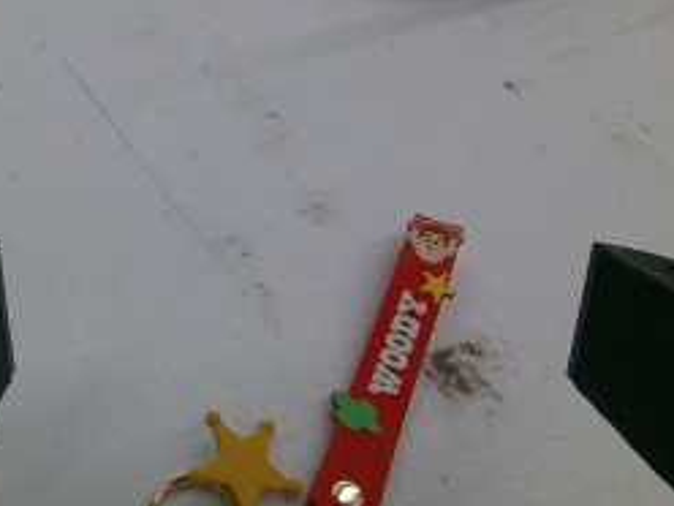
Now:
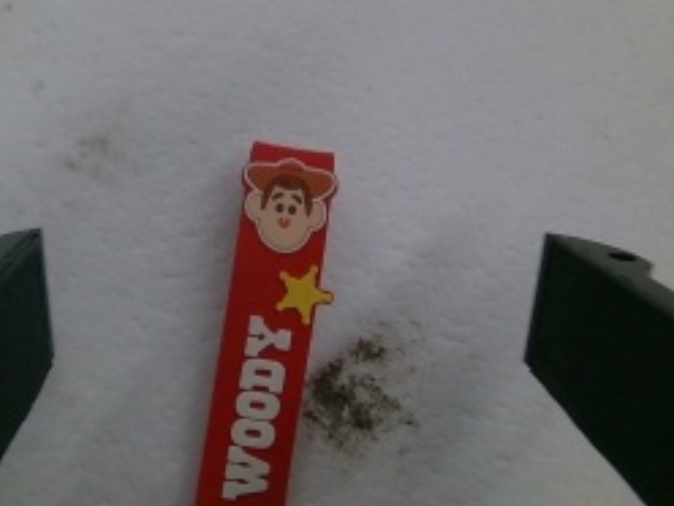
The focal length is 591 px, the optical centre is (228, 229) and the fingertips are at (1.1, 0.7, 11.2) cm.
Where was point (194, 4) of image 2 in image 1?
[385, 157]
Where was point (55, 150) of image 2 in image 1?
[294, 204]
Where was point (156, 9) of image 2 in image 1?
[362, 155]
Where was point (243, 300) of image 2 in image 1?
[399, 282]
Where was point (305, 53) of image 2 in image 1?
[447, 192]
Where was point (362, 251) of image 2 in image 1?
[474, 296]
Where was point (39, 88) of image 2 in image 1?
[290, 175]
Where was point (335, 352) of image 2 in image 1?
[450, 344]
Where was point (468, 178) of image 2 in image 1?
[548, 275]
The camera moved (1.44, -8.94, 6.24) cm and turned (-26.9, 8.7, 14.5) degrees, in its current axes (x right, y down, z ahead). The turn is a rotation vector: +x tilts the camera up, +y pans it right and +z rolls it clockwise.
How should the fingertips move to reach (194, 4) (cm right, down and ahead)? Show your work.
Same point in image 1: (385, 157)
Lens distortion: small
Without the rotation = (385, 157) rotated by (26.9, -8.7, -14.5) degrees = (247, -193)
Shift in y = -193 - 4 = -197 px
Pixels from centre = -193 - 229 = -422 px
Depth = (focal length · move down - pixels from centre · move ahead) / shift = (591 · (-8.94) - (-422) · 6.24) / (-197) = (-5283.54 - (-2633.28)) / (-197) = -2650.26 / (-197) = 13.5 cm
Right of the camera = (x - centre x) · depth / focal length = (194 - 228) · 13.5 / 591 = -0.8 cm
Down from the camera = (y - centre y) · depth / focal length = (4 - 229) · 13.5 / 591 = -5.1 cm
From the fingertips = (right, down, depth) - fingertips = (-0.8, -5.1, 13.5) - (1.1, 0.7, 11.2) = (-1.9, -5.8, 2.3) cm
Between the fingers? no
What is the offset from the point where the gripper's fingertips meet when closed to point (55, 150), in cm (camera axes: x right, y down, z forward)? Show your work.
Same point in image 1: (294, 204)
Lens distortion: small
Without the rotation = (294, 204) rotated by (26.9, -8.7, -14.5) degrees = (158, -106)
Shift in y = -106 - 150 = -256 px
Pixels from centre = -106 - 229 = -335 px
Depth = (focal length · move down - pixels from centre · move ahead) / shift = (591 · (-8.94) - (-335) · 6.24) / (-256) = (-5283.54 - (-2090.4)) / (-256) = -3193.14 / (-256) = 12.5 cm
Right of the camera = (x - centre x) · depth / focal length = (55 - 228) · 12.5 / 591 = -3.7 cm
Down from the camera = (y - centre y) · depth / focal length = (150 - 229) · 12.5 / 591 = -1.7 cm
From the fingertips = (right, down, depth) - fingertips = (-3.7, -1.7, 12.5) - (1.1, 0.7, 11.2) = (-4.8, -2.4, 1.3) cm
Between the fingers? no
